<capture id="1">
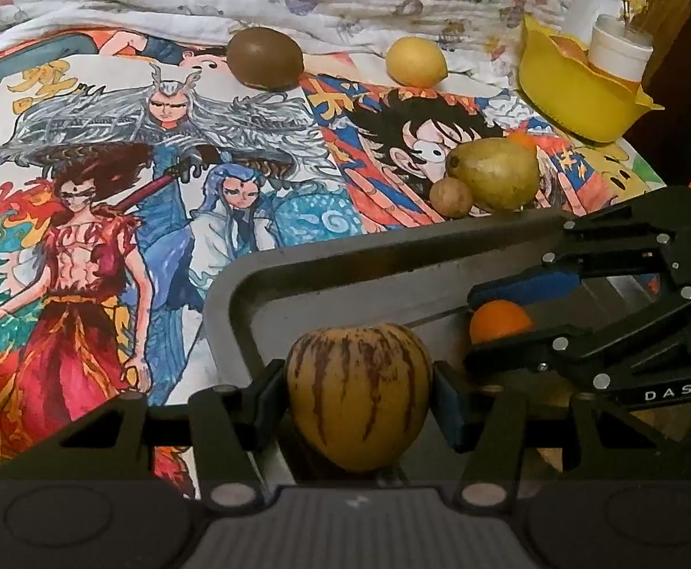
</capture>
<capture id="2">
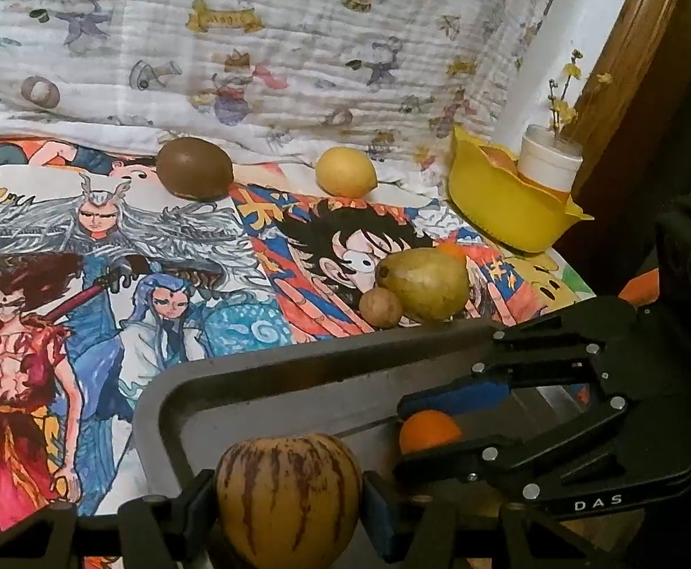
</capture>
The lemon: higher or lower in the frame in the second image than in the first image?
lower
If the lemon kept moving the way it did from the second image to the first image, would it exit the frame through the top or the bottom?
the top
